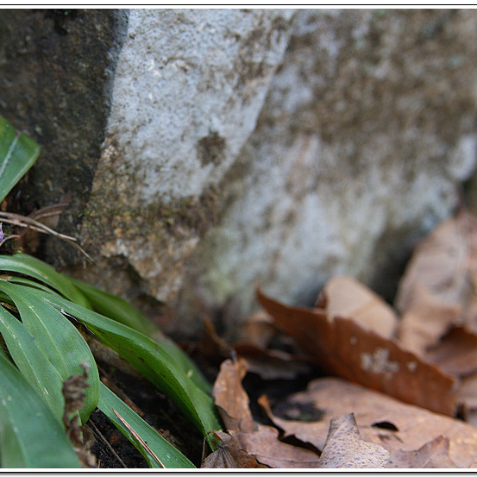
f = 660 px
How far off is the curled dry leaf at (x=391, y=424) from whoever took this picture? (in cm) Tell me briefly. -> About 25.7 centimetres.
